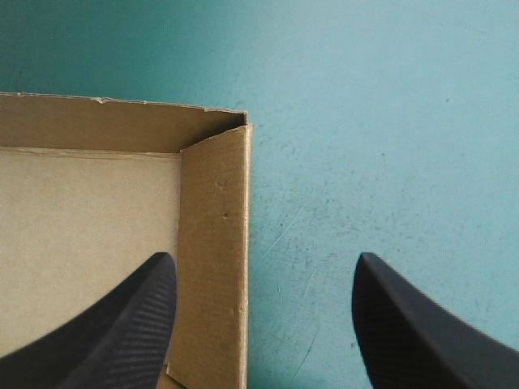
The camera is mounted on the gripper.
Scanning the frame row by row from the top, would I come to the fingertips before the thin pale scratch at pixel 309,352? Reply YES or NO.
YES.
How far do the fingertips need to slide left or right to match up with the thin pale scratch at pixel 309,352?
Right by 4.1 cm.
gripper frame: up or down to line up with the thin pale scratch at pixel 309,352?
Down.
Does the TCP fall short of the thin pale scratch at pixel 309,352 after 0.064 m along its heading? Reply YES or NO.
YES.
